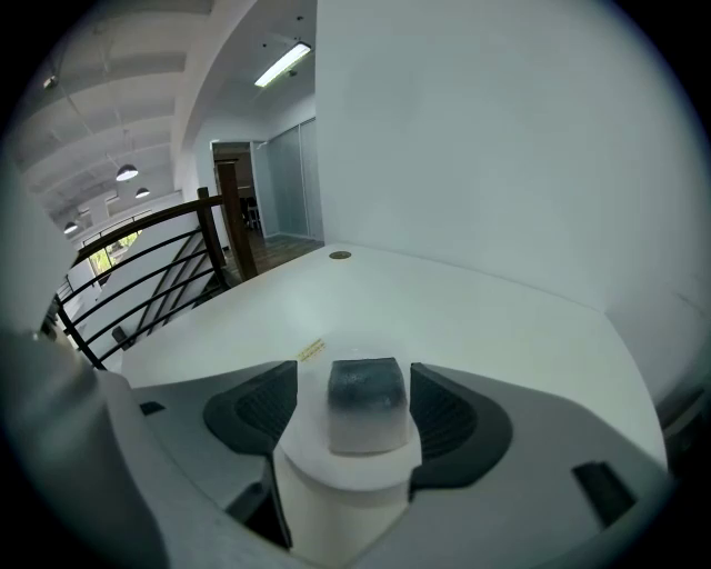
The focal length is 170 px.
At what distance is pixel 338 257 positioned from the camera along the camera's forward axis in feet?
1.53

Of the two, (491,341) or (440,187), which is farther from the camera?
(440,187)

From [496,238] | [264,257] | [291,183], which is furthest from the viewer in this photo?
[291,183]

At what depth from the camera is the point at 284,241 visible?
3959 mm

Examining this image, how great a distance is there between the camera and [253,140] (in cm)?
303.5

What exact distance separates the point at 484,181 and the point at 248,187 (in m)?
5.10

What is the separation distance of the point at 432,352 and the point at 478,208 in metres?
0.34

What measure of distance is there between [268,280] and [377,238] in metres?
0.33

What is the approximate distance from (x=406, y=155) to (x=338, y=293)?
0.37 meters

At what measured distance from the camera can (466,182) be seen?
0.996ft

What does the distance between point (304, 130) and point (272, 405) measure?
428.5 centimetres

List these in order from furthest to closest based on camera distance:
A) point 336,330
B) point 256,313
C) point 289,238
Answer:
point 289,238 → point 256,313 → point 336,330

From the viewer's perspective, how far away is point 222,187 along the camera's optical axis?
1116 millimetres

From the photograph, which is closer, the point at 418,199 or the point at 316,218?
the point at 418,199

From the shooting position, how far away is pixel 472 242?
351mm

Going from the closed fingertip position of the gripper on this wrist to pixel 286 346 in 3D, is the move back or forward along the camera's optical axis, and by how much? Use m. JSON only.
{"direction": "forward", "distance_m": 0.102}

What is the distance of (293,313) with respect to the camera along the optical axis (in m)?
0.26

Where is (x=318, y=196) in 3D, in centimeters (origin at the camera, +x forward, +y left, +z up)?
(336.3, 78.8, 184.5)

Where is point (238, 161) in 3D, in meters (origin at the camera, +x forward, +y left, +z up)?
(3.127, 2.880, 2.962)

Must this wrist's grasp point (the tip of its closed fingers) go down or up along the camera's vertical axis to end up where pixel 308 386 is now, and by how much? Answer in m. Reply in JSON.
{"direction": "down", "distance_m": 0.057}

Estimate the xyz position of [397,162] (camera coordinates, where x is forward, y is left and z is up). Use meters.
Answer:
(0.369, -0.109, 0.303)

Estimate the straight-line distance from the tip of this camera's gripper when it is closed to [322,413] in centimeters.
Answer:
7.9

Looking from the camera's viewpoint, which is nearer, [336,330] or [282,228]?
[336,330]

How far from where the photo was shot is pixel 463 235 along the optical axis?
35.7cm

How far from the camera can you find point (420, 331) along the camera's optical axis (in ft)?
0.74

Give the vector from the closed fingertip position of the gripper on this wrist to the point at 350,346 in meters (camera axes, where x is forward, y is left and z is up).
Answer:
(0.099, -0.002, -0.030)

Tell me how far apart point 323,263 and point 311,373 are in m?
0.30
